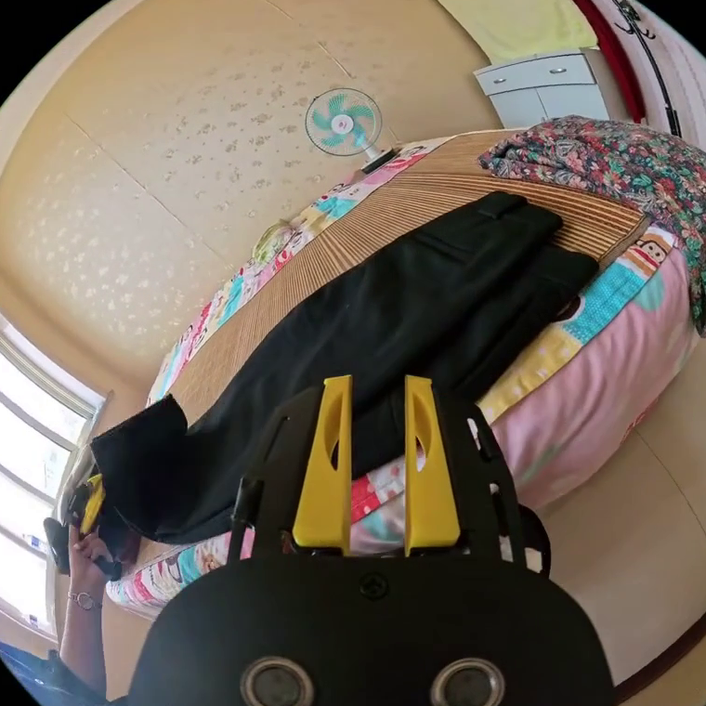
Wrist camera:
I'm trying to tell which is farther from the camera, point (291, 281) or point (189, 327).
Point (189, 327).
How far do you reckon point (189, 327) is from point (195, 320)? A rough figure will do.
About 56 mm.
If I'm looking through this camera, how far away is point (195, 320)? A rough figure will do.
About 1565 mm.
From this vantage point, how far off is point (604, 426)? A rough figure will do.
About 171 mm.
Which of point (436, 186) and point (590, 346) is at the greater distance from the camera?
Point (436, 186).
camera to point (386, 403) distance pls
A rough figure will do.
About 219 mm.
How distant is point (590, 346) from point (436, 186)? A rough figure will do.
About 514 mm.
